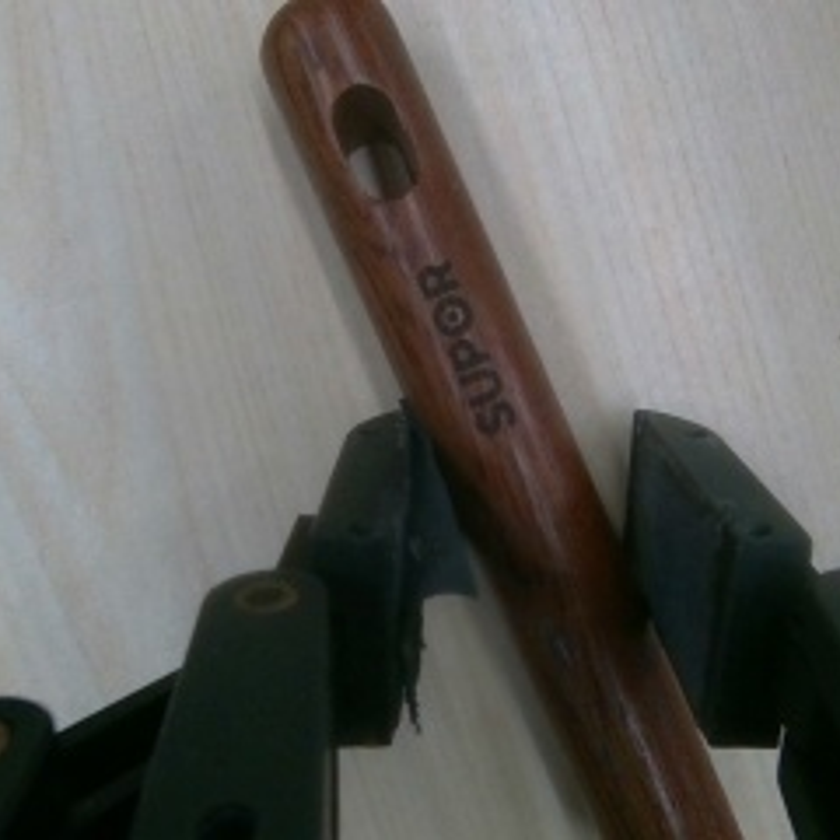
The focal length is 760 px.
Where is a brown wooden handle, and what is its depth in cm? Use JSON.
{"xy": [337, 68], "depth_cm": 8.3}
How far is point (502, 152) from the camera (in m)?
0.11
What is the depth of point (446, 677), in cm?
11.9
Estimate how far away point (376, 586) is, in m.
0.07
